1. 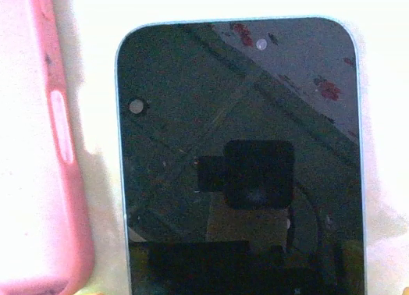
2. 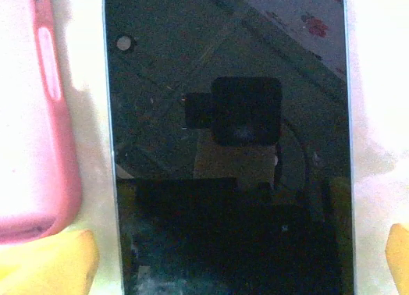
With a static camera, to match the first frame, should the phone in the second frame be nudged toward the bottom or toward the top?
toward the bottom
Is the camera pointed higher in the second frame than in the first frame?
no
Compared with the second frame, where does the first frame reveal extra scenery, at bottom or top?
top
